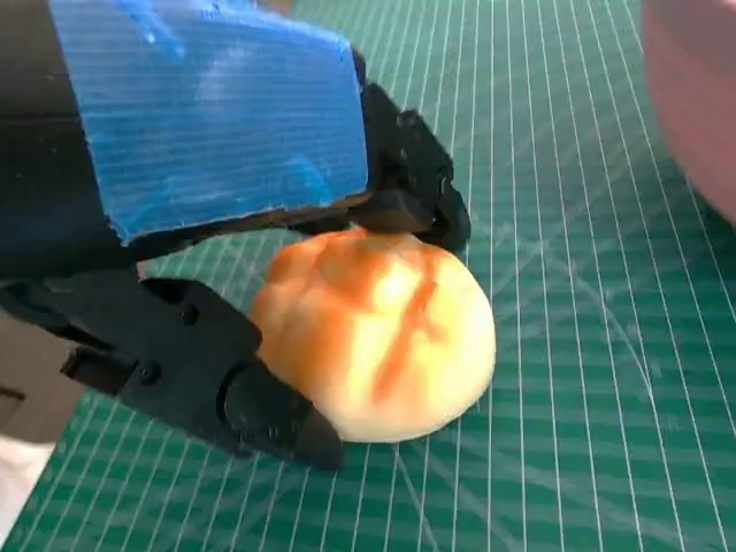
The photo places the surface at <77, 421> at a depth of 17.4 centimetres.
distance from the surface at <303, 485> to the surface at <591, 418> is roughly 9.0 centimetres
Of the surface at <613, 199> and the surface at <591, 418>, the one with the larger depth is the surface at <613, 199>.
